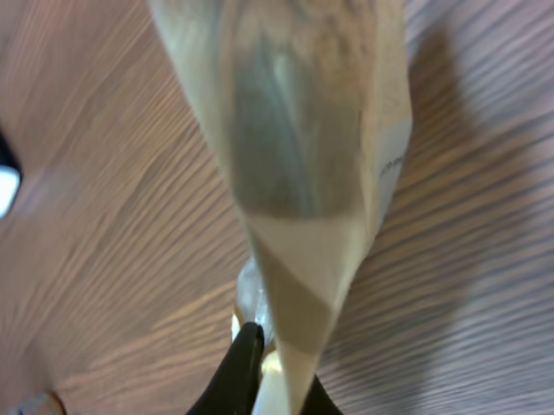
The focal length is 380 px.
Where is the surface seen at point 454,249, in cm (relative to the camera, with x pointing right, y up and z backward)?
(9.4, -2.2, -20.0)

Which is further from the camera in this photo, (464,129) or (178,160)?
(178,160)

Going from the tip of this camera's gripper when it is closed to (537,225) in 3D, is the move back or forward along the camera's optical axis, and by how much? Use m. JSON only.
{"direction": "forward", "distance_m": 0.084}

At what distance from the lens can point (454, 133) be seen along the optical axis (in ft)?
0.635

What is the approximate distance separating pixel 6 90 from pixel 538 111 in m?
0.526

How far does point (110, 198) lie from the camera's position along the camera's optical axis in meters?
0.353

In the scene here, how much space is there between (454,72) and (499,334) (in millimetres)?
137

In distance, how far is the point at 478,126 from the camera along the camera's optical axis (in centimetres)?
18.7

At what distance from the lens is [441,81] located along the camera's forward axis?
194 millimetres

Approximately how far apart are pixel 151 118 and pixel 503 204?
0.855 feet

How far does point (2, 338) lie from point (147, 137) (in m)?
0.429

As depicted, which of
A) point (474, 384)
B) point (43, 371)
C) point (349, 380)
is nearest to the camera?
point (474, 384)

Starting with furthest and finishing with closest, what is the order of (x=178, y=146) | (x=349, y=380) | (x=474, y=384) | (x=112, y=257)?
(x=112, y=257) → (x=178, y=146) → (x=349, y=380) → (x=474, y=384)

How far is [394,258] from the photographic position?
0.715 feet

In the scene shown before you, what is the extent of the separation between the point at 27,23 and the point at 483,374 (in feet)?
1.701

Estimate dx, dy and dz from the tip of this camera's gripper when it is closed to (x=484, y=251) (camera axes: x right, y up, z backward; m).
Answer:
(0.108, 0.012, -0.098)

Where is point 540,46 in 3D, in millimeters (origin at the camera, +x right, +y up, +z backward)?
(120, 73, -170)

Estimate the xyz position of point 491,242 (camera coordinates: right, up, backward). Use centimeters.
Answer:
(10.8, -1.8, -19.0)

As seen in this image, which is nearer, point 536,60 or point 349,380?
point 536,60

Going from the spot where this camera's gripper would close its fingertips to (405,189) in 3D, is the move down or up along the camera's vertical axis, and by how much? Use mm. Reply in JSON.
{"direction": "up", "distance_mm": 44}

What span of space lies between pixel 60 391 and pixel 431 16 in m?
0.537

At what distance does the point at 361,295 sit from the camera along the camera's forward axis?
0.758ft

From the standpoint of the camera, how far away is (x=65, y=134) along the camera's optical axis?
0.381 metres

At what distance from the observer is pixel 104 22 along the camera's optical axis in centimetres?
32.9

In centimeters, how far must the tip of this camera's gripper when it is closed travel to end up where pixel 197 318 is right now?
23.0

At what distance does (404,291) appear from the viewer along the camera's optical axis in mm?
217

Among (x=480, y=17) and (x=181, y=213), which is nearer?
(x=480, y=17)
